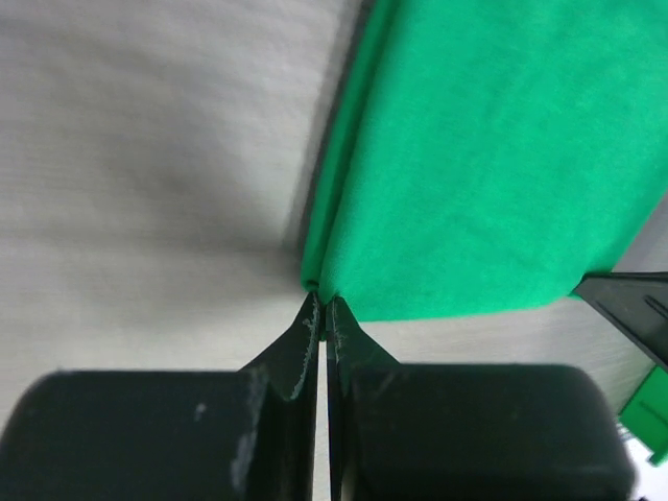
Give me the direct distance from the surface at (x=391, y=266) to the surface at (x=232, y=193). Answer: around 6.5 centimetres
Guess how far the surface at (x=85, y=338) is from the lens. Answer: around 11.9 centimetres
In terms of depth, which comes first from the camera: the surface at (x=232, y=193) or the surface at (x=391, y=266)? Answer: the surface at (x=232, y=193)
